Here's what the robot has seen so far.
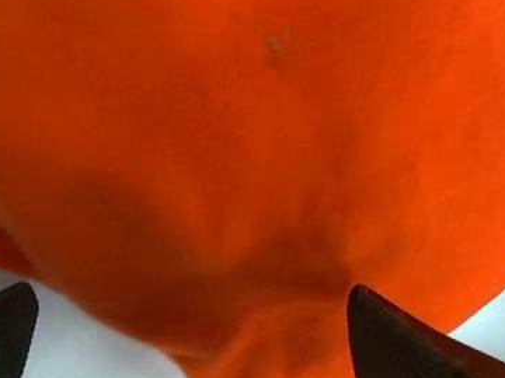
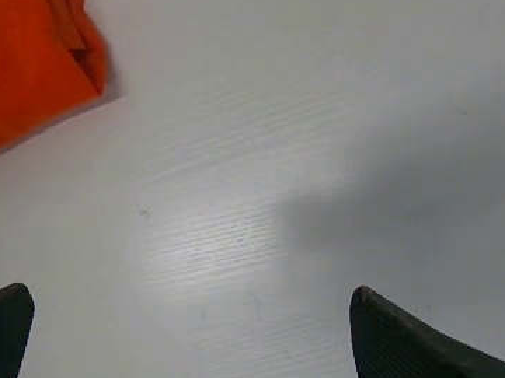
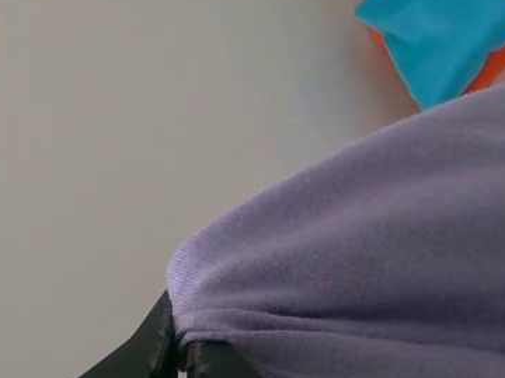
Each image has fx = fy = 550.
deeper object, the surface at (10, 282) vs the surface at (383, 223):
surface at (10, 282)
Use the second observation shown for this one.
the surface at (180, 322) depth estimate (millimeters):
375
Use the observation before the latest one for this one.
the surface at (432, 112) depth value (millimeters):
345
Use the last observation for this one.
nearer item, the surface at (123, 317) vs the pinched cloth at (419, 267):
pinched cloth at (419, 267)
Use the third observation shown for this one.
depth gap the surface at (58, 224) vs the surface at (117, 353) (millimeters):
334
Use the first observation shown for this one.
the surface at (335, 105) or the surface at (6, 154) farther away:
surface at (335, 105)
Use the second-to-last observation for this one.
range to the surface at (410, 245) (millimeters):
347
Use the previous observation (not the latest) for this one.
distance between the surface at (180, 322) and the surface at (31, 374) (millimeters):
130
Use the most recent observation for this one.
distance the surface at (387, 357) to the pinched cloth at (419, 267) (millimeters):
23
